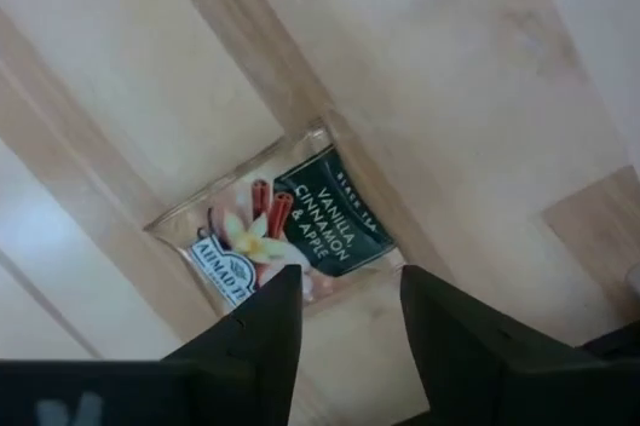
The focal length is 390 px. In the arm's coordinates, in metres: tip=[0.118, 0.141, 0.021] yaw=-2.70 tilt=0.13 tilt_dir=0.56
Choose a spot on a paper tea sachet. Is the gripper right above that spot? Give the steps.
Paper tea sachet: pixel (282, 214)
Where the gripper would land: (357, 228)
Gap right in the image ≈ -0.028 m
Gap up in the image ≈ 0.004 m
Image right, in the arm's axes = (cos(yaw), sin(yaw)) = (cos(-2.70), sin(-2.70)) = (-0.904, -0.427)
Image up, in the arm's axes = (-sin(yaw), cos(yaw)) = (0.427, -0.904)
Move = gap right * image right + gap up * image up = -0.028 * (-0.904, -0.427) + 0.004 * (0.427, -0.904) = (0.027, 0.008) m
Target = tip + move = (0.118, 0.141) + (0.027, 0.008) = (0.145, 0.149) m
Distance to move = sqrt(0.027^2 + 0.008^2) = 0.028 m
Lined up (within 0.02 m)? 0.028 >= 0.02, so no
